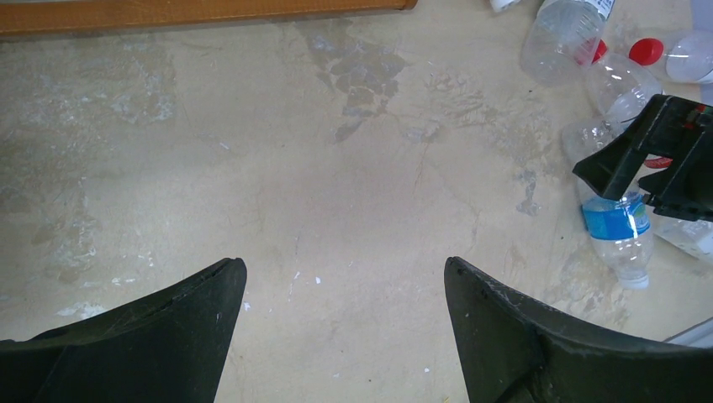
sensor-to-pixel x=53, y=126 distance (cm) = 29.1
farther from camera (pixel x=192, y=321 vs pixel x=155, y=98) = pixel x=155, y=98
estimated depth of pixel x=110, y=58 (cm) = 30.2
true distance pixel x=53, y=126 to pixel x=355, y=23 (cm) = 28.4
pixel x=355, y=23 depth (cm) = 36.9
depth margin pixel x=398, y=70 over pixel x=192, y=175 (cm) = 6.1
